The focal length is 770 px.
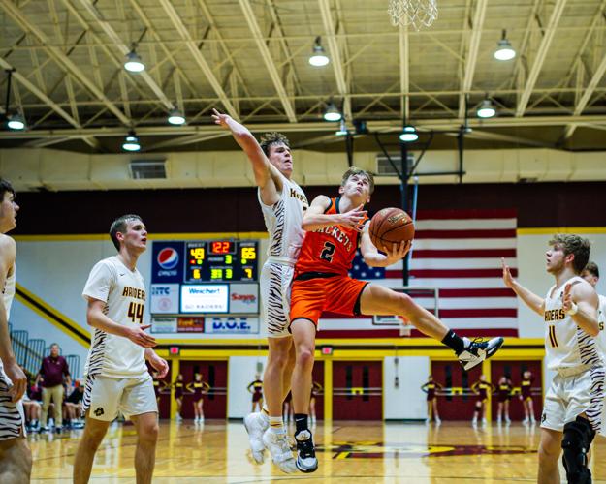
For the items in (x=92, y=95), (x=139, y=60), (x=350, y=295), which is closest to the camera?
(x=350, y=295)

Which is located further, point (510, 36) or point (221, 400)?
point (221, 400)

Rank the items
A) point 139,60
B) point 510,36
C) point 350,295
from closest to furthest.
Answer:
1. point 350,295
2. point 139,60
3. point 510,36

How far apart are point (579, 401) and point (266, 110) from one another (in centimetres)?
1825

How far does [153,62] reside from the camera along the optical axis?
1719 cm

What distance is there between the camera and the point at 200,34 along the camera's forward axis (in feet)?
57.4

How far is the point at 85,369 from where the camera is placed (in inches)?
250

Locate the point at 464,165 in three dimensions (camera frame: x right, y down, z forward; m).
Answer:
(4.63, -2.20, 21.89)

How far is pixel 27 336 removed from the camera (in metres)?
23.7

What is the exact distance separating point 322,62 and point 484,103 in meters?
4.87

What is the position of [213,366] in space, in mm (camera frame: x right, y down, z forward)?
(-2759, 3854, 23688)

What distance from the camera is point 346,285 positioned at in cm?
593

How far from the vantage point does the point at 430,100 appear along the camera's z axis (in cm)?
2167

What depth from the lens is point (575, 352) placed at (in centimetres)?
601

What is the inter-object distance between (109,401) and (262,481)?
8.83 ft

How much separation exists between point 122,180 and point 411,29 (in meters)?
10.4

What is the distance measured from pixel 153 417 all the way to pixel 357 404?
57.6 ft

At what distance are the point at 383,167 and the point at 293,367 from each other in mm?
16081

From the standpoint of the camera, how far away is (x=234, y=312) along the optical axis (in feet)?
75.0

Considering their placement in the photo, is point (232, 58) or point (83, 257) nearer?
point (232, 58)

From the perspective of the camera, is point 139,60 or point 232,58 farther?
point 232,58

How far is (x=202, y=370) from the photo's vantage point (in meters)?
23.7

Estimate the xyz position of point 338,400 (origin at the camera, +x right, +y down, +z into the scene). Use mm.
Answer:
(1086, 4797, 23172)
